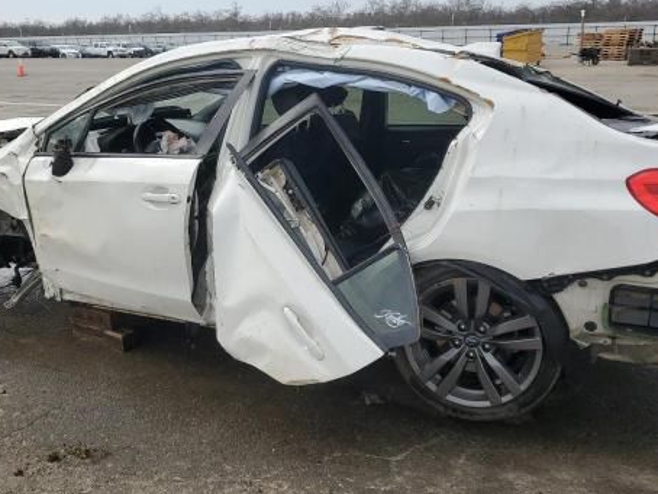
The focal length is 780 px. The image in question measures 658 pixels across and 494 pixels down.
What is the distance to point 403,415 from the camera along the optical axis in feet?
12.2

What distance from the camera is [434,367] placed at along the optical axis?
3484mm

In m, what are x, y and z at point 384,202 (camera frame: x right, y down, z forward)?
(0.24, -0.20, 3.40)

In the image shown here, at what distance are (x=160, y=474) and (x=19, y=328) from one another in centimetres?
217

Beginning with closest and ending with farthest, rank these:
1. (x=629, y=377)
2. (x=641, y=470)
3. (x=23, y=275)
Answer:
1. (x=641, y=470)
2. (x=629, y=377)
3. (x=23, y=275)

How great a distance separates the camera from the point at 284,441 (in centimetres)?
351

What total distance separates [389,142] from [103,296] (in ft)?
6.11

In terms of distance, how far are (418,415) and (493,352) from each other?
0.55 metres

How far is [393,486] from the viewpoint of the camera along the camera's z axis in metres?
3.13

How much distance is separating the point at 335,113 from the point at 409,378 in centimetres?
162

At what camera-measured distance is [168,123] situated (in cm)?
442

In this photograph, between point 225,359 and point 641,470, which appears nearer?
point 641,470

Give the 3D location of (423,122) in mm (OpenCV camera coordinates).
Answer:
(554, -726, 4552)

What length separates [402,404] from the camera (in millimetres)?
3804

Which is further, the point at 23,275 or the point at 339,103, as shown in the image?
the point at 23,275

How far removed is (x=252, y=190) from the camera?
326 centimetres

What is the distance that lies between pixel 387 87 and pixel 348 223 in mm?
719

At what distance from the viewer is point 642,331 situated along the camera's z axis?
3142 millimetres

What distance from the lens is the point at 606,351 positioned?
3259 millimetres

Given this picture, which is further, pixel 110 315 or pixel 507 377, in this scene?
pixel 110 315

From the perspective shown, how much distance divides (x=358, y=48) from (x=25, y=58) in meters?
58.8

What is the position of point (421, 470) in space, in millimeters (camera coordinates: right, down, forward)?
(387, 939, 3243)

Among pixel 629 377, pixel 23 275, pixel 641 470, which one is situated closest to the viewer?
pixel 641 470
